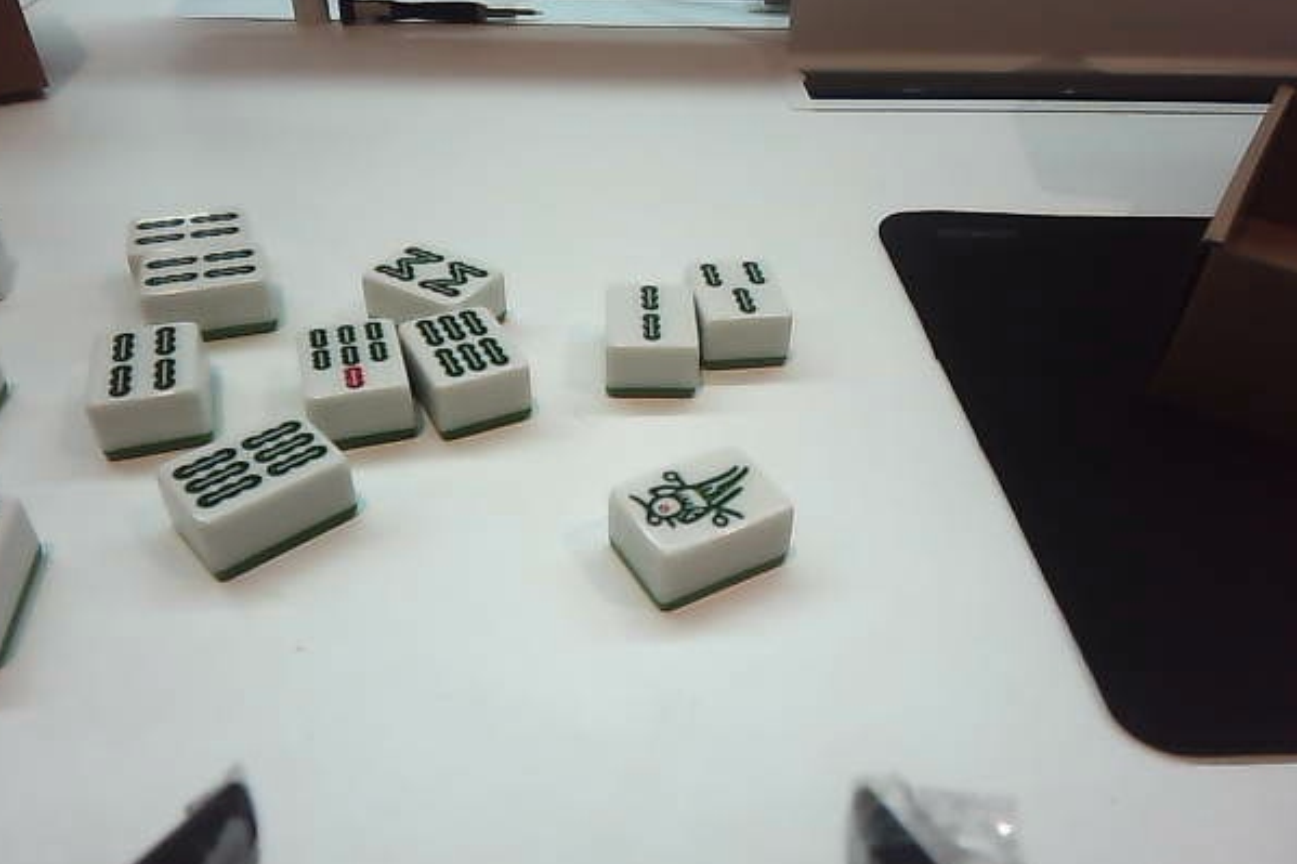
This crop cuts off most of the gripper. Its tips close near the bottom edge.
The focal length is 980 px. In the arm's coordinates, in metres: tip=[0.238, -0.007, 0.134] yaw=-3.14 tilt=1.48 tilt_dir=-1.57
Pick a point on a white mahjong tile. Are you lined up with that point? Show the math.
White mahjong tile: pixel (704, 520)
Spot straight below the gripper: below the image
Gap right in the image ≈ 0.024 m
Gap up in the image ≈ 0.151 m
Image right, in the arm's axes = (cos(yaw), sin(yaw)) = (cos(-3.14), sin(-3.14)) = (-1.000, -0.002)
Image up, in the arm's axes = (-sin(yaw), cos(yaw)) = (0.002, -1.000)
Move = gap right * image right + gap up * image up = 0.024 * (-1.000, -0.002) + 0.151 * (0.002, -1.000) = (-0.024, -0.151) m
Goal = tip + move = (0.238, -0.007) + (-0.024, -0.151) = (0.214, -0.158) m
Distance to move = sqrt((-0.024)^2 + (-0.151)^2) = 0.153 m
Lined up (within 0.02 m)? 0.153 >= 0.02, so no
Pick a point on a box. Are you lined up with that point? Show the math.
Box: pixel (1243, 347)
Spot straight below the gripper: below the image
Gap right in the image ≈ 0.203 m
Gap up in the image ≈ 0.230 m
Image right, in the arm's axes = (cos(yaw), sin(yaw)) = (cos(-3.14), sin(-3.14)) = (-1.000, -0.002)
Image up, in the arm's axes = (-sin(yaw), cos(yaw)) = (0.002, -1.000)
Move = gap right * image right + gap up * image up = 0.203 * (-1.000, -0.002) + 0.230 * (0.002, -1.000) = (-0.203, -0.230) m
Goal = tip + move = (0.238, -0.007) + (-0.203, -0.230) = (0.035, -0.237) m
Distance to move = sqrt((-0.203)^2 + (-0.230)^2) = 0.307 m
Lined up (within 0.02 m)? 0.307 >= 0.02, so no
